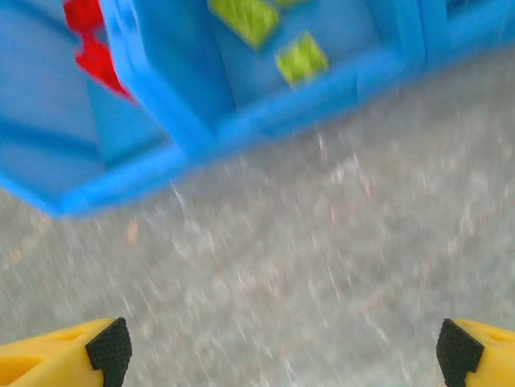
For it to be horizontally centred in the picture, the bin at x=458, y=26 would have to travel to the left.
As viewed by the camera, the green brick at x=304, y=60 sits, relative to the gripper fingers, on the right.
